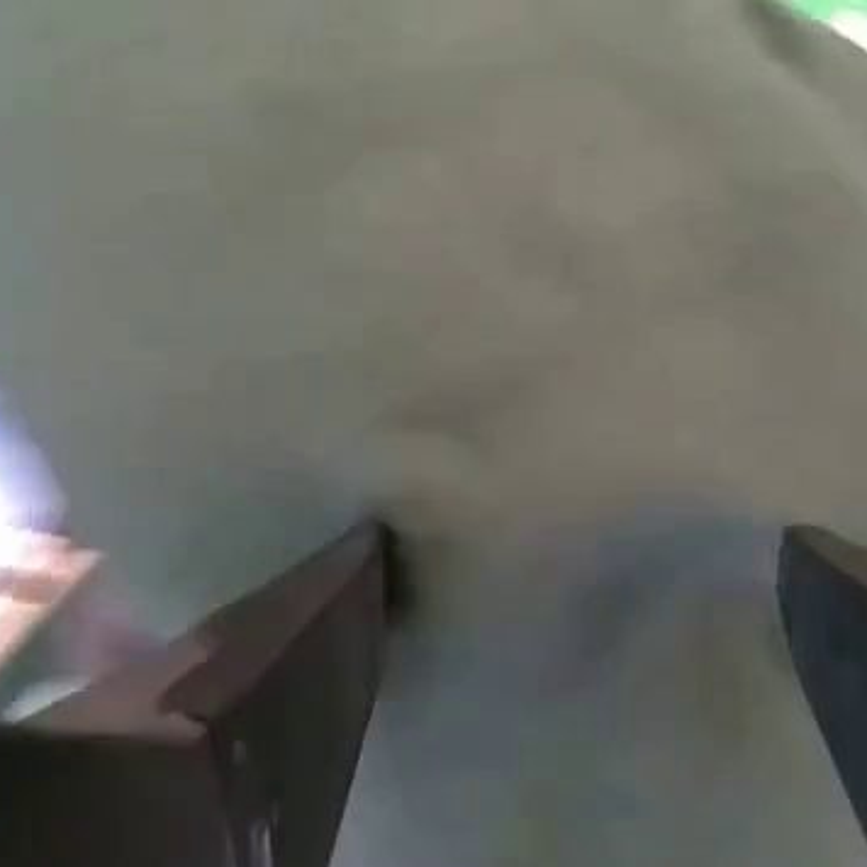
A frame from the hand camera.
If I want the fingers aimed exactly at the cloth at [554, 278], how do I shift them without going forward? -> left 5 mm and up 36 mm
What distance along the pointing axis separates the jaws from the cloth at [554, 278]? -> 21 mm
